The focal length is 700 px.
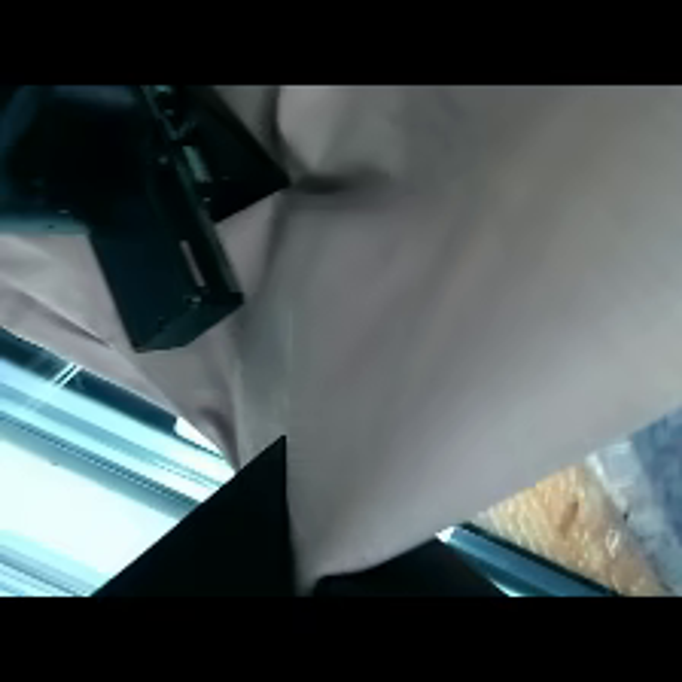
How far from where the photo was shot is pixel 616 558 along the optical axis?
38.5 centimetres

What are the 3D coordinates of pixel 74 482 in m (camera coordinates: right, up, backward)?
(-0.131, -0.061, -0.412)

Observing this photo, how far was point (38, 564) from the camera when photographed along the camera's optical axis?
0.438 meters

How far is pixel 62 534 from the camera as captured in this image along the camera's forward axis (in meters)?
0.427

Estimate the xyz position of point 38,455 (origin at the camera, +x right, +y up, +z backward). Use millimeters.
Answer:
(-151, -45, -408)

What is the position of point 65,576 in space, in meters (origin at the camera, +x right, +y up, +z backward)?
(-0.144, -0.124, -0.438)

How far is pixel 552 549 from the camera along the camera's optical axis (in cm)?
38.9

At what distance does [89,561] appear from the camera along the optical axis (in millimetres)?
430

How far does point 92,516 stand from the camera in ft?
1.374

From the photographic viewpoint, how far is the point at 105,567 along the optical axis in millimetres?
431

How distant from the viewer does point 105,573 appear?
0.432 m

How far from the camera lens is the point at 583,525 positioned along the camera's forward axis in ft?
1.253

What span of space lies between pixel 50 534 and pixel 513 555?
0.276 meters
